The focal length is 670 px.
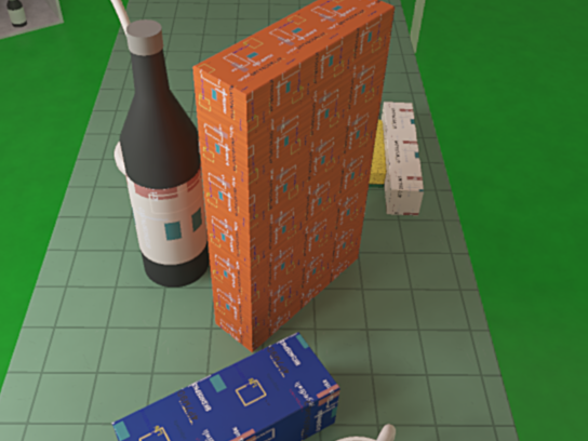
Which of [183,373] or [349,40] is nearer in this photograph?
[349,40]

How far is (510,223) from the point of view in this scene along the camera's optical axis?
173.7cm

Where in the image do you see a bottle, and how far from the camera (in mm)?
[162,168], 630 mm

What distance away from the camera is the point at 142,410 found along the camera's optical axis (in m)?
0.576

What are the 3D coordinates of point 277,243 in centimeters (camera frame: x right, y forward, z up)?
(-1.5, 61.8, -2.1)

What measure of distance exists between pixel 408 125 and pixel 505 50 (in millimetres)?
1611

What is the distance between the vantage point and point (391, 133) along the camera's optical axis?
897 mm

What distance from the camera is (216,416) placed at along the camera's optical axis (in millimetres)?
574

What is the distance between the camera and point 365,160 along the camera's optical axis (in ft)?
2.217

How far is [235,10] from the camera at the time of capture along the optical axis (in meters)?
1.211

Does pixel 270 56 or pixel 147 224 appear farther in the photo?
pixel 147 224

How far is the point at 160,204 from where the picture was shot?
663 mm

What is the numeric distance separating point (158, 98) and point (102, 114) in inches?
16.26

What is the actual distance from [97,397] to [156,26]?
14.08 inches

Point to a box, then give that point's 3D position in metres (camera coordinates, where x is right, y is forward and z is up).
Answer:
[290, 157], at (-0.003, 0.559, 0.053)

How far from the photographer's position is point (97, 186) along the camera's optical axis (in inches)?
34.24

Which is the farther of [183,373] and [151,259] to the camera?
[151,259]

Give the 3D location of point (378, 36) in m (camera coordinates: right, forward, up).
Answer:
(0.072, 0.572, 0.157)

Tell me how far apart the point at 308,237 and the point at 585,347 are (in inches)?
41.41
